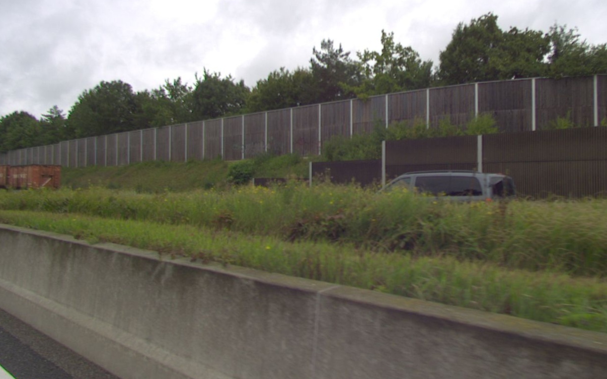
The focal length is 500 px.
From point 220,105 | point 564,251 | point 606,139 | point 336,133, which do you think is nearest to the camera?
point 564,251

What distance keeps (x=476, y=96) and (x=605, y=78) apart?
339 inches

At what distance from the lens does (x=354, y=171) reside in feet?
97.0

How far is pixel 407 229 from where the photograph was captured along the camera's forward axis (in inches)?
170

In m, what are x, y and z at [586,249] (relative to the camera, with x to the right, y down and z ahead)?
(1.86, 0.39, 3.10)

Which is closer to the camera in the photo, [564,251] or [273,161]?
[564,251]

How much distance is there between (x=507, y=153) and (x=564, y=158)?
8.39 feet

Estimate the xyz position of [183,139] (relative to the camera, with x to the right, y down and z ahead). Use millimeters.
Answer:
(-15098, -6314, 64797)

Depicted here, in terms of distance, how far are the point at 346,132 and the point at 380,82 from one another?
19.9ft

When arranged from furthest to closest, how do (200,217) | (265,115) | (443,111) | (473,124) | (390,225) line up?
(265,115), (443,111), (473,124), (200,217), (390,225)

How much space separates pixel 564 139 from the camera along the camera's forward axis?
67.7ft

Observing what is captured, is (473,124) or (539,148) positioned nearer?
(539,148)

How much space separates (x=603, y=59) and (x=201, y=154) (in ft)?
146

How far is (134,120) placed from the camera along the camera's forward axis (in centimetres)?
7392

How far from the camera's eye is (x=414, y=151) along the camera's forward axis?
2638cm

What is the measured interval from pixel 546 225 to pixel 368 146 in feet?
116

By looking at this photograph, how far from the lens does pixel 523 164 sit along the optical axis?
2198 cm

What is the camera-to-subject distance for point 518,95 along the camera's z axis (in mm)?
33924

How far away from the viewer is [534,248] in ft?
11.1

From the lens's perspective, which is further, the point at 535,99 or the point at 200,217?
the point at 535,99

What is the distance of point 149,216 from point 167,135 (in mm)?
62336

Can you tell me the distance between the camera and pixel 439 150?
25.2 metres

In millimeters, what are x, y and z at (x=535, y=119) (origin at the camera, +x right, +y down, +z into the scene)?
(16367, -4814, 33428)
